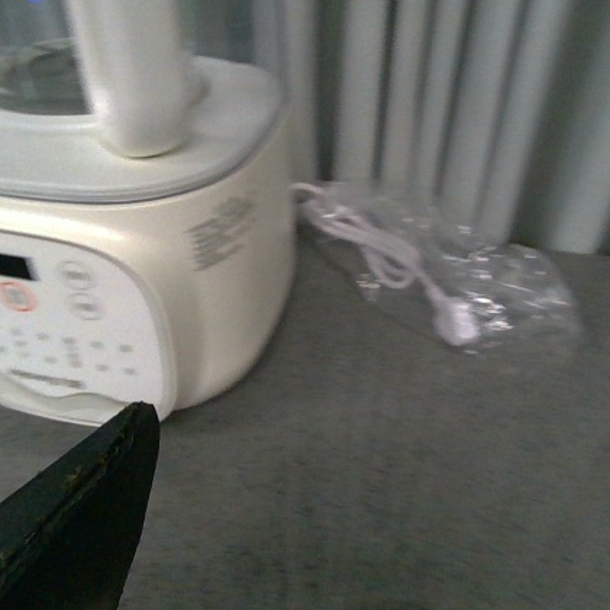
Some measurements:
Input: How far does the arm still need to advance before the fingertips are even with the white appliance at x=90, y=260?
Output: 6.2 inches.
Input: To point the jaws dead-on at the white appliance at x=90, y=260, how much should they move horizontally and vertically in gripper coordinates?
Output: Left by 4.7 inches, down by 1.9 inches.
